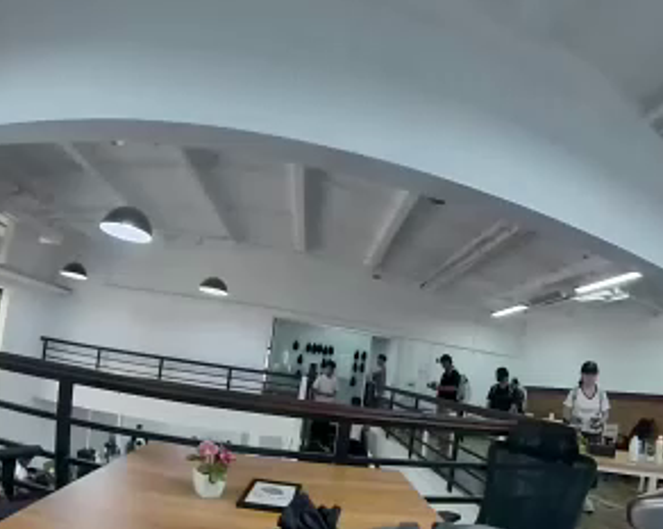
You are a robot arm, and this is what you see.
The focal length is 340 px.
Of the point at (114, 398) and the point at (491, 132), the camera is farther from the point at (114, 398).
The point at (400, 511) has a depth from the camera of 77 cm.
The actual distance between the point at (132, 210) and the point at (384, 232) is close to 349 cm.
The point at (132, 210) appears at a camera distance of 324 cm.
